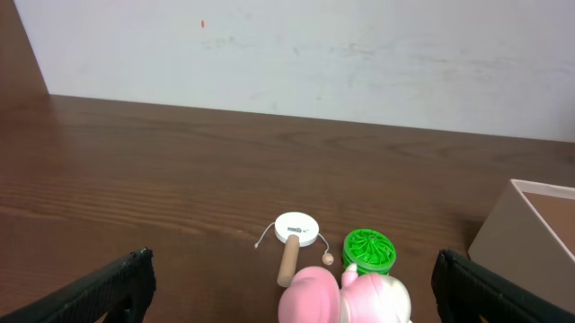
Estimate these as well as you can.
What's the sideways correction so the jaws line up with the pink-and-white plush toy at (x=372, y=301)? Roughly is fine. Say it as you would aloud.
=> six centimetres right
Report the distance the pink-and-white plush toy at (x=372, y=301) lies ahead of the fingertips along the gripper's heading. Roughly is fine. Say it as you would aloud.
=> eight centimetres
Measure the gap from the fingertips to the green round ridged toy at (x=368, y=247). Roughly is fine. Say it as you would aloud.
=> twenty-two centimetres
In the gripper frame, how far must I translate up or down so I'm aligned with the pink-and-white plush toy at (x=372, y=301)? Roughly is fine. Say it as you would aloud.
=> twelve centimetres down
